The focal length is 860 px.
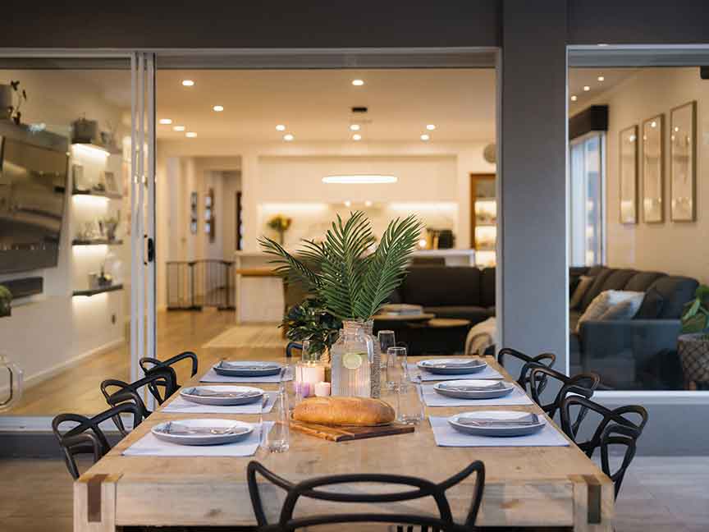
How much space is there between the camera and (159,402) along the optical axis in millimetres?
3146

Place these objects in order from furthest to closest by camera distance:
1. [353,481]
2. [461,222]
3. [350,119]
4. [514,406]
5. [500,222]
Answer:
[461,222], [350,119], [500,222], [514,406], [353,481]

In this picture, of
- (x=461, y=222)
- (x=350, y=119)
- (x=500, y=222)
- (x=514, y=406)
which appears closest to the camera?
(x=514, y=406)

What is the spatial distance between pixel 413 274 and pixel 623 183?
3912 mm

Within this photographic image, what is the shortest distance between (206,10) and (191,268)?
33.5 ft

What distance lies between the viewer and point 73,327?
5184 millimetres

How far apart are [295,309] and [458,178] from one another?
34.5ft

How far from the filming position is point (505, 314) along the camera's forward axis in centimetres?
491

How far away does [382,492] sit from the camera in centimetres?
186

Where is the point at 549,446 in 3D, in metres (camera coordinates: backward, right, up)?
(-2.15, 0.49, -0.45)

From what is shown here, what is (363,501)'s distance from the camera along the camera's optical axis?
1695 millimetres

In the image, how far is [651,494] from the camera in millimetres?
4129

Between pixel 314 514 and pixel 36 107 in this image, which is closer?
pixel 314 514

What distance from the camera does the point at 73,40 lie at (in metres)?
4.86

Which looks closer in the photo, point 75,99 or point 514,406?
point 514,406

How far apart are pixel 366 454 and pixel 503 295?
297 centimetres

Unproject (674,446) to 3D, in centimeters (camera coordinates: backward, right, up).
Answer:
(-490, 183, -103)

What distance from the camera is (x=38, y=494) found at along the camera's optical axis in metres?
4.16

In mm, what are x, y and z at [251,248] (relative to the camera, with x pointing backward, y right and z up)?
(-12938, -1550, 266)

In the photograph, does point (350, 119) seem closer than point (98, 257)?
No

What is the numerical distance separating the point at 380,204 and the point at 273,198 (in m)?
1.68

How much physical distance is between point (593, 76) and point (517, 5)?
26.3 inches

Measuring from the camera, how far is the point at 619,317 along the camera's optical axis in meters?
5.20
